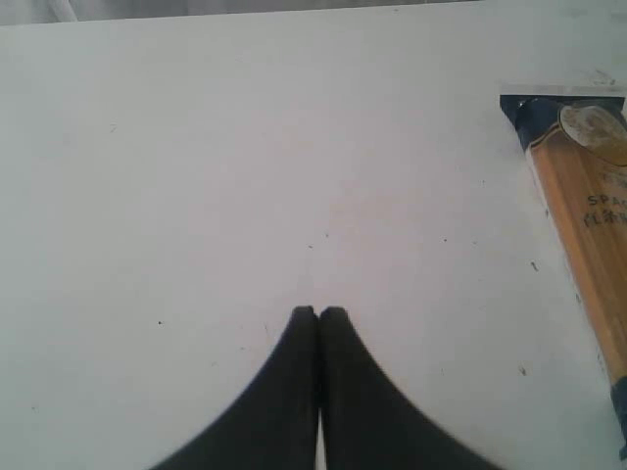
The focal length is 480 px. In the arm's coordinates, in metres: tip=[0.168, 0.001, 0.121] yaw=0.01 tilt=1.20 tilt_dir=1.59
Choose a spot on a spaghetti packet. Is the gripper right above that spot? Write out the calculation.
Spaghetti packet: at (582, 196)
Where the gripper would land: below the image
Error right in the image ≈ 0.169 m
Error up in the image ≈ 0.170 m
Image right, in the arm's axes = (cos(yaw), sin(yaw)) = (cos(0.01), sin(0.01)) = (1.000, 0.010)
Image up, in the arm's axes = (-sin(yaw), cos(yaw)) = (-0.010, 1.000)
Move = error right · image right + error up · image up = 0.169 · (1.000, 0.010) + 0.170 · (-0.010, 1.000) = (0.167, 0.172) m
Target = tip + move = (0.168, 0.001) + (0.167, 0.172) = (0.335, 0.173) m
Length of the move = √(0.167² + 0.172²) = 0.240 m
Lined up (within 0.02 m)? 0.240 ≥ 0.02, so no
